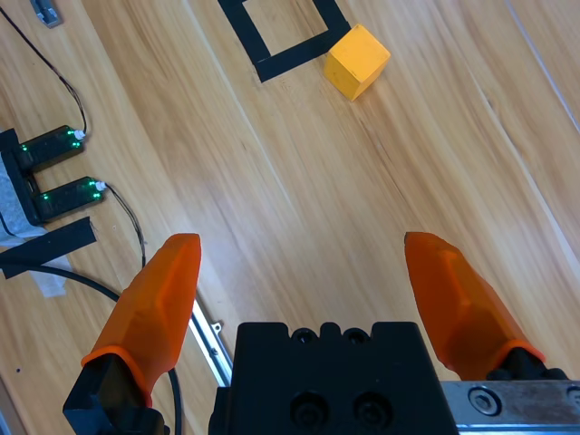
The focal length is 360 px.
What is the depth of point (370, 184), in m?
0.336
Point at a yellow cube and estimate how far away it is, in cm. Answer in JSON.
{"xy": [357, 62], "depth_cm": 30.3}
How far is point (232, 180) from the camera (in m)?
0.333
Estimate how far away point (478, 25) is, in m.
0.349
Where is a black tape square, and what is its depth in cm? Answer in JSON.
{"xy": [294, 53], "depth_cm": 34.2}
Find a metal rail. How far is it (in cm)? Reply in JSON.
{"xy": [204, 326], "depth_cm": 32.1}
